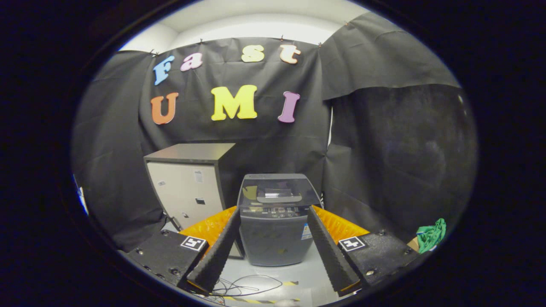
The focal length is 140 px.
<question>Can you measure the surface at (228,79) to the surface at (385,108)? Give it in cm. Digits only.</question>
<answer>70.1</answer>
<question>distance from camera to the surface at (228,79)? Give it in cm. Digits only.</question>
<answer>50.8</answer>
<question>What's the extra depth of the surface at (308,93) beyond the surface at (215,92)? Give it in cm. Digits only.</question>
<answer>10.4</answer>
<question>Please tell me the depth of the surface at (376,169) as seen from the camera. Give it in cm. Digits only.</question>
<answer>48.5</answer>
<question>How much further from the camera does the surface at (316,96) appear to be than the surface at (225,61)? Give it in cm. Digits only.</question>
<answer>15.7</answer>
